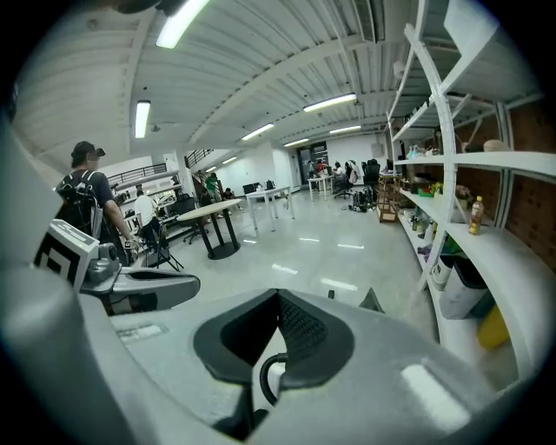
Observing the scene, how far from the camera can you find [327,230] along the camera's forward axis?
2077 millimetres

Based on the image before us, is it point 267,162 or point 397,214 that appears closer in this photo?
point 397,214

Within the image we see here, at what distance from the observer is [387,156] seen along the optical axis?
179.26 inches

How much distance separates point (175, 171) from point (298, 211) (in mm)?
3593

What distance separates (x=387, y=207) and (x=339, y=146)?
416.6 centimetres

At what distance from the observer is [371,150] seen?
4.734 meters

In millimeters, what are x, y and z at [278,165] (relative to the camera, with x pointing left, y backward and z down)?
(75, -5273, -2441)

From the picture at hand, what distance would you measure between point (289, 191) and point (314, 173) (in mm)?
2084

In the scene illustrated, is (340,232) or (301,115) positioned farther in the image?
(301,115)

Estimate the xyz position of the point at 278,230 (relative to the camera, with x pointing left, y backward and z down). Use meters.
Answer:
(0.033, -2.444, 0.137)

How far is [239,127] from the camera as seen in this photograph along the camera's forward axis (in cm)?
339.2

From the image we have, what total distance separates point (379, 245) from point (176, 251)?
11.529ft

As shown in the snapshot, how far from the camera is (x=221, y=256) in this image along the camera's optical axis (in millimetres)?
1841

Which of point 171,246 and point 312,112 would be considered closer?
point 171,246

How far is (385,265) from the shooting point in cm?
108.8

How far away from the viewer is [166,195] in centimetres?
277.3

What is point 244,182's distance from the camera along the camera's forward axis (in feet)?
18.550

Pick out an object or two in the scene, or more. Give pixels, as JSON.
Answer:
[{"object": "hose", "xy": [263, 379]}]
